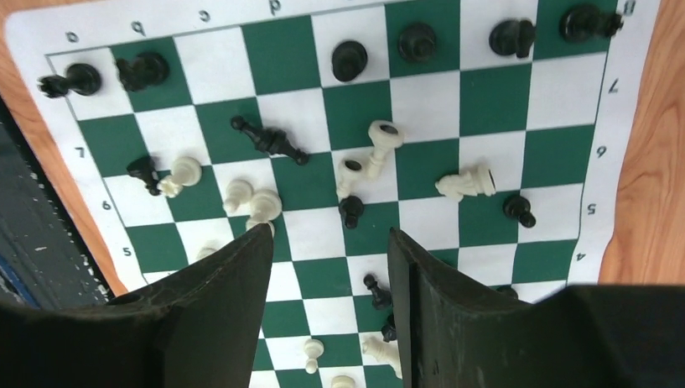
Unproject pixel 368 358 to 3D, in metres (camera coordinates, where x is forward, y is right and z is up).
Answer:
(0.288, 0.021, -0.131)

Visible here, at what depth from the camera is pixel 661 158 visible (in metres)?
0.205

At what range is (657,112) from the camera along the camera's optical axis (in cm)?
19.4

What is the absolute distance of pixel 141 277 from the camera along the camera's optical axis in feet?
0.851

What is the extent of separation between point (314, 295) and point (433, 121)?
0.481 feet

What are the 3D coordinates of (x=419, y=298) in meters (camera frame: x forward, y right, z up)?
(0.082, 0.018, -0.024)

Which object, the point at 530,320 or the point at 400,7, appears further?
the point at 400,7

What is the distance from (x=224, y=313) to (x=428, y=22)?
0.163 metres

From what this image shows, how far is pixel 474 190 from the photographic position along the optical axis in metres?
0.206

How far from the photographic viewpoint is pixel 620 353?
30mm

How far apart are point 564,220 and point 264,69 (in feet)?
0.664

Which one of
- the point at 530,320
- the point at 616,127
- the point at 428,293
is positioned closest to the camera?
the point at 530,320

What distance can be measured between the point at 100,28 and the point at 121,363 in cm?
19.9

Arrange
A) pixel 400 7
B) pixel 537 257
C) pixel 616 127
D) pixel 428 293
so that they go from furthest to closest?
pixel 537 257, pixel 616 127, pixel 400 7, pixel 428 293

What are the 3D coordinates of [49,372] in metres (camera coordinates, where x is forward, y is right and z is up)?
(0.040, -0.033, -0.020)

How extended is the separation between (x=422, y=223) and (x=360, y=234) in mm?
40

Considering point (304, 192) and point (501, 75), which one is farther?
point (304, 192)

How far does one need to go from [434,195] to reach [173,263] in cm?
18.6

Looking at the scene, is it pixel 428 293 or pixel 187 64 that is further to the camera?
pixel 187 64

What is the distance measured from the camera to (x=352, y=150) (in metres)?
0.211

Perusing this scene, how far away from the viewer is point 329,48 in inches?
7.33

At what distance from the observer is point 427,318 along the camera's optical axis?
0.075m

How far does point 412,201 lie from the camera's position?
22.4 centimetres
